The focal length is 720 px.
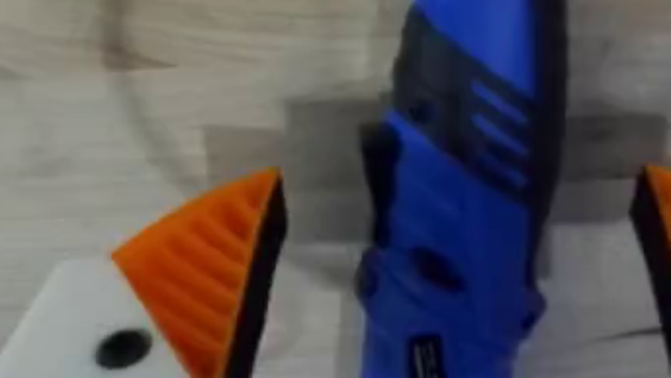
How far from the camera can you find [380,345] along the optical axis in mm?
207

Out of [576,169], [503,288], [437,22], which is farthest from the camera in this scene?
[576,169]

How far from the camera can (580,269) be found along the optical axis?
0.754ft

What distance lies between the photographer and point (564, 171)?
0.217 m

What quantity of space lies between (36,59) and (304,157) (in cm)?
8.2

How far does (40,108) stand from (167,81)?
0.131ft

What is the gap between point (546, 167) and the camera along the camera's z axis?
0.185m

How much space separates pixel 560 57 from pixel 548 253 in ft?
0.251

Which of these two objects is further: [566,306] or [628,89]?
[566,306]

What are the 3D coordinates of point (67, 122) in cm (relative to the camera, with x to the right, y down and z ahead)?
(-8.0, -2.0, 23.1)

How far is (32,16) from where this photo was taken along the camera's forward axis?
0.219 m

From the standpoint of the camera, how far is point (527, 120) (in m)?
0.176

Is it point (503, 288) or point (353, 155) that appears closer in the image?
point (503, 288)

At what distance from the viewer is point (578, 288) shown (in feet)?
0.764

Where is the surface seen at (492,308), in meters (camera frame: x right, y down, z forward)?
(0.043, 0.033, 0.194)

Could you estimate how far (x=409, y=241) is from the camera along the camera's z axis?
7.59 inches

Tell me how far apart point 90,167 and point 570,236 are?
0.153 meters
